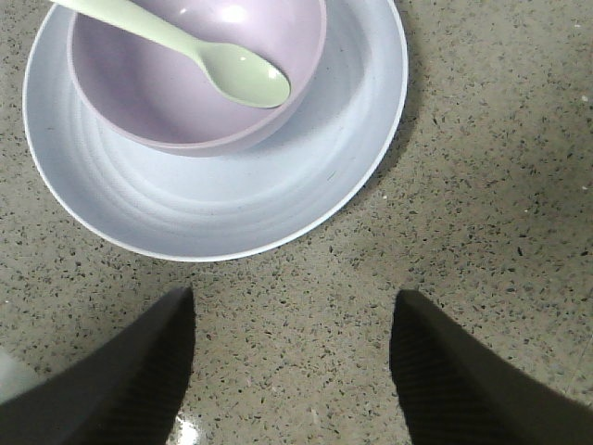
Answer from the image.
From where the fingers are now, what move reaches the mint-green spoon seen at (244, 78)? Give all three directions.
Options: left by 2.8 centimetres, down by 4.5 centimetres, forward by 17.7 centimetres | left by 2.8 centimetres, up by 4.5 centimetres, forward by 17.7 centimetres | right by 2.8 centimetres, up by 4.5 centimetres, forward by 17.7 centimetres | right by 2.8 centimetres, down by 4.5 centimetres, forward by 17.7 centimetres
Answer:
left by 2.8 centimetres, up by 4.5 centimetres, forward by 17.7 centimetres
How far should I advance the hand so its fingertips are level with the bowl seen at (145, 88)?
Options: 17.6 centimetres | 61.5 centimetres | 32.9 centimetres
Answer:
17.6 centimetres
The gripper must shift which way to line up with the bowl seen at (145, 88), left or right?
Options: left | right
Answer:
left
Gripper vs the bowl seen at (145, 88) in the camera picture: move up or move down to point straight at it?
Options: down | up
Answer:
up
